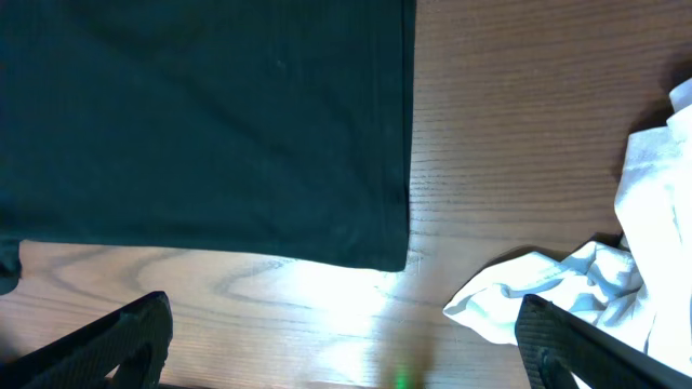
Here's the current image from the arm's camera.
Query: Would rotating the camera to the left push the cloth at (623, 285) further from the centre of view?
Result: yes
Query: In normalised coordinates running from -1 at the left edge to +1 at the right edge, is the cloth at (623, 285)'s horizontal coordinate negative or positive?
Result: positive
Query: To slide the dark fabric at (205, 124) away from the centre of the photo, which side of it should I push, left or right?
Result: right
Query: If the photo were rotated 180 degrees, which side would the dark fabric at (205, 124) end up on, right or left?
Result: right
